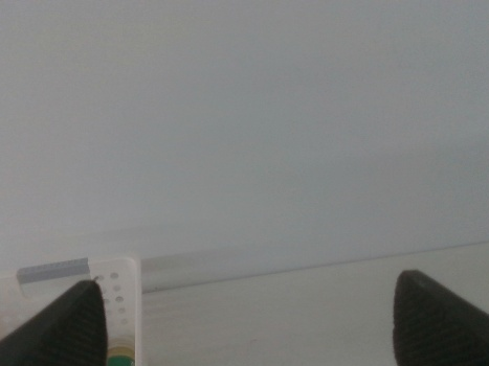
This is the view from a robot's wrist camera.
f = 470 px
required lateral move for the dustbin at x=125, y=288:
Left.
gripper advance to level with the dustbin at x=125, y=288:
35.1 centimetres.
